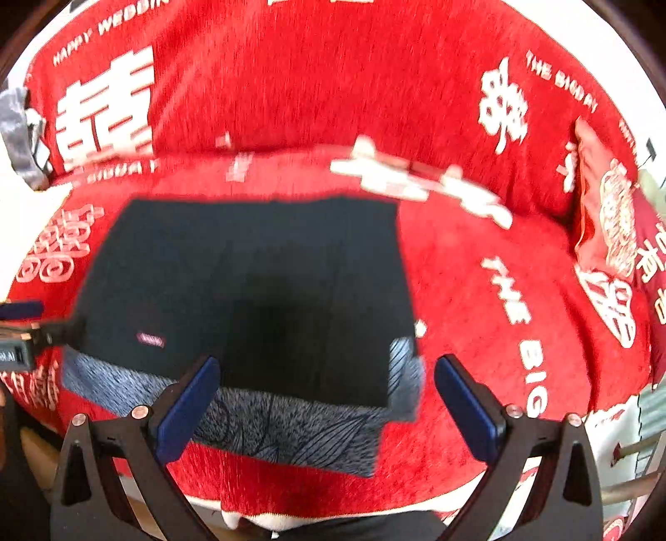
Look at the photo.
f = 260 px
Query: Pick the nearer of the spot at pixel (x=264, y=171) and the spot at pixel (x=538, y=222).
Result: the spot at pixel (x=264, y=171)
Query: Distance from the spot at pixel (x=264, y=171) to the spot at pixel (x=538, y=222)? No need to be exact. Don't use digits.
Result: twenty-four inches
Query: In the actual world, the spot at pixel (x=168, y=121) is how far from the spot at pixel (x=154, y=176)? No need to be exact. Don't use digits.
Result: five inches
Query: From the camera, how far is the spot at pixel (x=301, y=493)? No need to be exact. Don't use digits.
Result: six inches
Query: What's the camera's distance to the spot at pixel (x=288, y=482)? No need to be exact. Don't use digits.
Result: six inches
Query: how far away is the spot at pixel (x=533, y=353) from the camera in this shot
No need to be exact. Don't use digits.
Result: nine inches
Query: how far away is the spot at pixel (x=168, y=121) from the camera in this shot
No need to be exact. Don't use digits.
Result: fourteen inches
